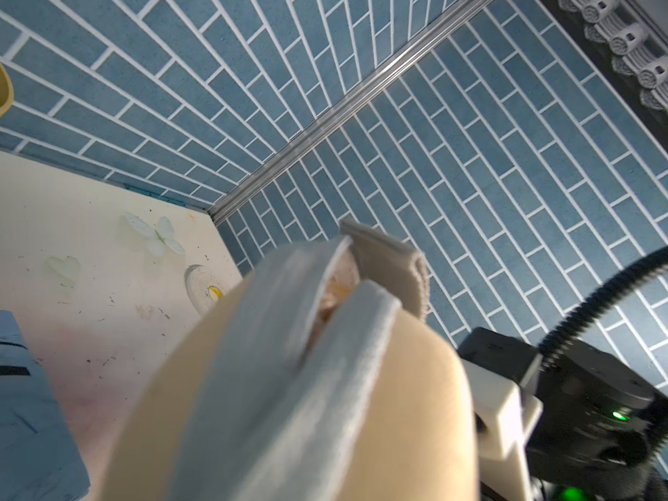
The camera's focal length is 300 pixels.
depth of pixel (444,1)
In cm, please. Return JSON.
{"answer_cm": 65.9}
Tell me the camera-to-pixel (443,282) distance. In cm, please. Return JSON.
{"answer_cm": 67.8}
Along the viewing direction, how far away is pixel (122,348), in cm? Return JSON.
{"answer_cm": 33.6}
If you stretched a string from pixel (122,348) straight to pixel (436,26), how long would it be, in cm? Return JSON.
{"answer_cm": 81.4}
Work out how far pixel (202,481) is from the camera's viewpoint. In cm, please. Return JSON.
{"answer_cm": 5.8}
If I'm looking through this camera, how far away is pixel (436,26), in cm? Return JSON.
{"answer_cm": 69.0}
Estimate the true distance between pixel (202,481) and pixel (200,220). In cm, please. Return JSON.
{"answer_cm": 67.9}
